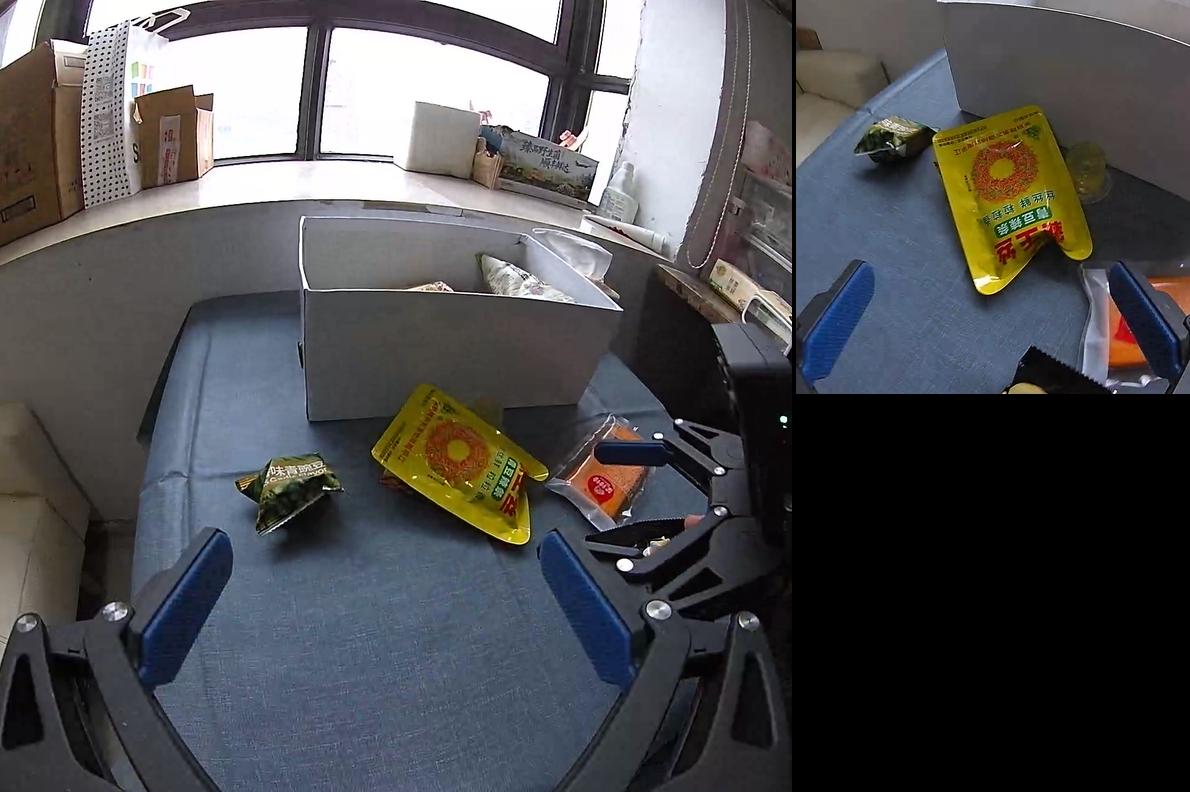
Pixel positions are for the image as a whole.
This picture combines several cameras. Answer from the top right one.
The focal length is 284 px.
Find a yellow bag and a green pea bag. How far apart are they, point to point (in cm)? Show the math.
Yellow bag: pixel (1017, 194), depth ≈ 17.5 cm
Green pea bag: pixel (893, 139), depth ≈ 22.3 cm
Offset across the image ≈ 10.6 cm
Depth offset = 22.3 − 17.5 = 4.8 cm
Straight-line distance = √(offset across the image² + depth offset²) = √(10.6² + 4.8²) = 11.6 cm
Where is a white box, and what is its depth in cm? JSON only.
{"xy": [1123, 102], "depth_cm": 17.0}
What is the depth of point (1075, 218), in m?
0.169
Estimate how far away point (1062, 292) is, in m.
0.162
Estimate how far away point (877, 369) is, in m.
0.139
